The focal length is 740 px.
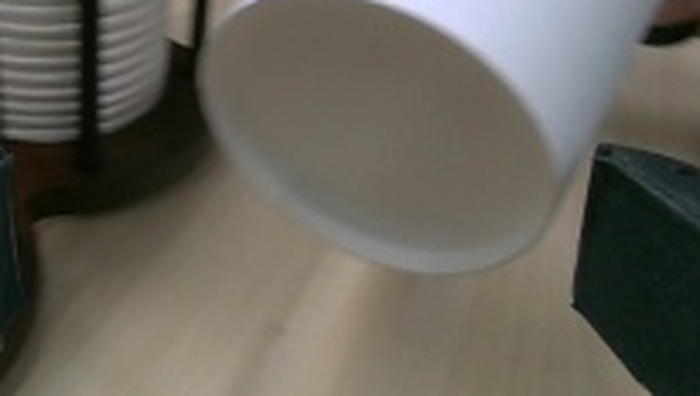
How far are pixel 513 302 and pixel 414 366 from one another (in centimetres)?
4.0

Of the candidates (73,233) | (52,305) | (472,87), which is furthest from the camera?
(73,233)

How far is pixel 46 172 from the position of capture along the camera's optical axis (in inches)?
7.89

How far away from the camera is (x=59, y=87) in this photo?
20.0 centimetres

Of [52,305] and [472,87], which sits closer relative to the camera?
[472,87]

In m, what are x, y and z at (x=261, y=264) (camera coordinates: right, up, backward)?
(-0.025, -0.018, -0.206)

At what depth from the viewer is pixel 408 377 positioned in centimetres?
18.6

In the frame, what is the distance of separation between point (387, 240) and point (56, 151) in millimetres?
128

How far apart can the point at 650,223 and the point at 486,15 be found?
3.0cm

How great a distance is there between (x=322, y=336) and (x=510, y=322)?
0.052 meters

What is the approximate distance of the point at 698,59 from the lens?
14.11 inches

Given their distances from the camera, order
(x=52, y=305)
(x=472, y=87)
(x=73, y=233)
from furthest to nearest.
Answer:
1. (x=73, y=233)
2. (x=52, y=305)
3. (x=472, y=87)

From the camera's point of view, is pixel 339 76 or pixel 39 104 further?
pixel 39 104

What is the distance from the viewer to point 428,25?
9.0 centimetres

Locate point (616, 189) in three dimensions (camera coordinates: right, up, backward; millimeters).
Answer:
(31, 1, -94)

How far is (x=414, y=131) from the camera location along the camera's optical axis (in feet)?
0.338

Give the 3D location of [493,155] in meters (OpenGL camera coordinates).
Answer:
(0.018, 0.006, -0.101)

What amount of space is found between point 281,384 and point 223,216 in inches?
2.35

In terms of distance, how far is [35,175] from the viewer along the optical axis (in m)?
0.199

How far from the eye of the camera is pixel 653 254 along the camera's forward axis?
8.8 cm

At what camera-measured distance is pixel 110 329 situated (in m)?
0.178

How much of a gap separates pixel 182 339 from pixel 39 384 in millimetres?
35

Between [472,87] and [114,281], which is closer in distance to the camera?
[472,87]
